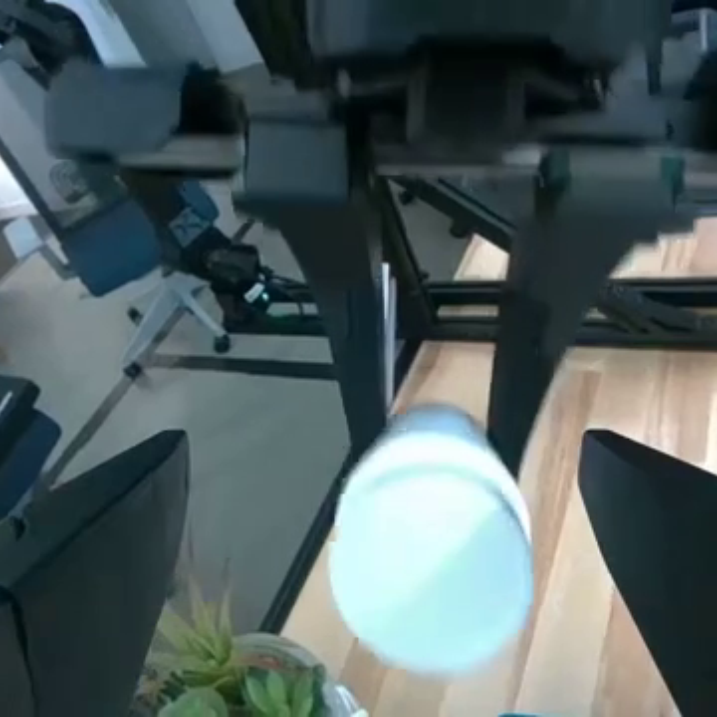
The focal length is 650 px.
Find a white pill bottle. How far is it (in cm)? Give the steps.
Position in the image: (433, 534)
Edges: (335, 540), (530, 540)
Size in pixels = 530 - 335 = 195 px
Physical size ≈ 3.4 cm
Depth = focal length × physical size / size in pixels = 650 × 3.4 / 195 = 11.3 cm
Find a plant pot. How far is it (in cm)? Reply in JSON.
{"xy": [265, 648], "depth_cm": 36.1}
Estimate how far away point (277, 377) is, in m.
2.112
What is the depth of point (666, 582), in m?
0.084
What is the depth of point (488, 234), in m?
0.559
